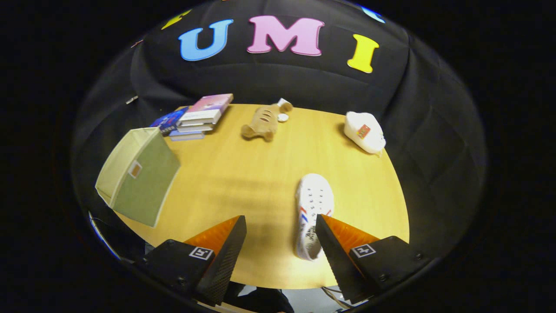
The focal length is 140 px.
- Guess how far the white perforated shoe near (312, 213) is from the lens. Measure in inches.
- It's about 10.4 inches away.
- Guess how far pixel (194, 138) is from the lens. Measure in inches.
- It's about 19.1 inches away.
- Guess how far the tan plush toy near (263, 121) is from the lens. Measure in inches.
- It's about 18.5 inches away.
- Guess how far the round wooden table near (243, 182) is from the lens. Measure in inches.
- It's about 14.4 inches away.
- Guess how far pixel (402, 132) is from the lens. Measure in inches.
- It's about 23.1 inches away.
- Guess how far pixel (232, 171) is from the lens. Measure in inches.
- It's about 15.4 inches away.
